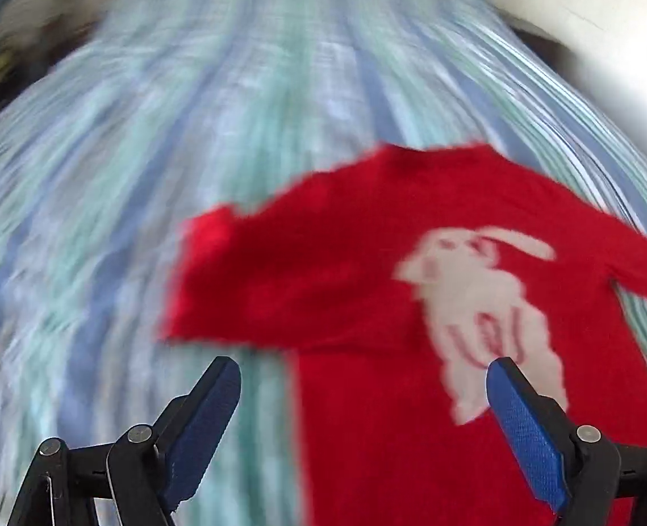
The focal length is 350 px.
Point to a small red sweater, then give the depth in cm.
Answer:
(422, 320), 26.8 cm

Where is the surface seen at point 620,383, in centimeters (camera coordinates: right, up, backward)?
(26.8, -11.2, -21.9)

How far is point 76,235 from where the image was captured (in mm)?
333

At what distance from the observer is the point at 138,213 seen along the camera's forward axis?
1.158 feet

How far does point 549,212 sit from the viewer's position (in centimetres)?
34.1

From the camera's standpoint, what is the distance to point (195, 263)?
0.852ft

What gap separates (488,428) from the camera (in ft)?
0.69

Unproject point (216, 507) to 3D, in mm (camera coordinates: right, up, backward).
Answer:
(-77, -163, -185)

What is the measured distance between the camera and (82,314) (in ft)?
0.90

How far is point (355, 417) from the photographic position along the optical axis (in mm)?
224

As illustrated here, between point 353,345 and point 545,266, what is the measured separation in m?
0.21

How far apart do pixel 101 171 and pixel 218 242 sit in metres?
0.30

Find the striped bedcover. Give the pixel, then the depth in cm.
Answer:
(150, 161), 41.4 cm

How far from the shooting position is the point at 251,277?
269 millimetres

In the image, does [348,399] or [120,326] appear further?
[120,326]

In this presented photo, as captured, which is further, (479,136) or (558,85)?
(558,85)

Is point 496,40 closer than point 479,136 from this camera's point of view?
No

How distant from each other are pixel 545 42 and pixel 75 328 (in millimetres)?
1890

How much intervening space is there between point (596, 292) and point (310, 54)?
705 millimetres
